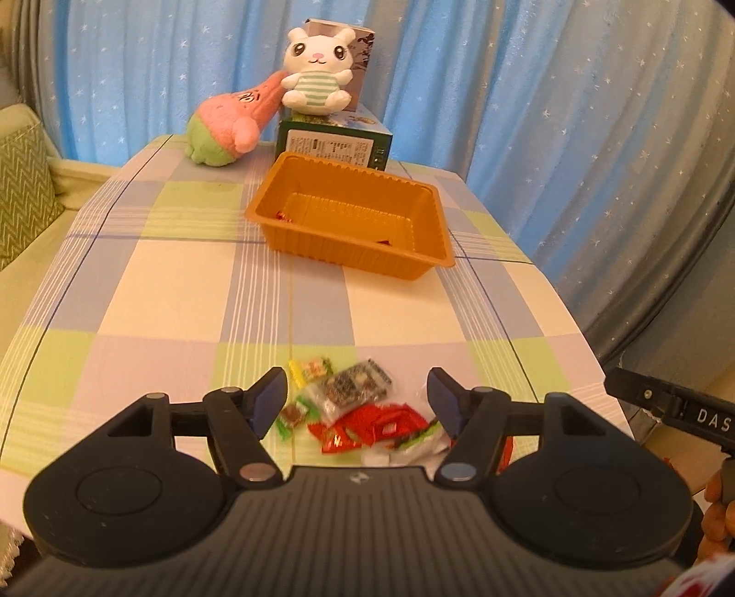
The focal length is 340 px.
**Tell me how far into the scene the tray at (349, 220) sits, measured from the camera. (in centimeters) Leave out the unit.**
55.2

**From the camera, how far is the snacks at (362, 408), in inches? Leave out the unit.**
11.9

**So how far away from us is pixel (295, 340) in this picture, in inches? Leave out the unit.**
14.3

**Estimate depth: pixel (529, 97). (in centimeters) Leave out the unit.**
76.1

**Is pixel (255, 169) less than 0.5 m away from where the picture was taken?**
No.

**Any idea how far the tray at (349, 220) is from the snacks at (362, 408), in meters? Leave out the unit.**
0.336

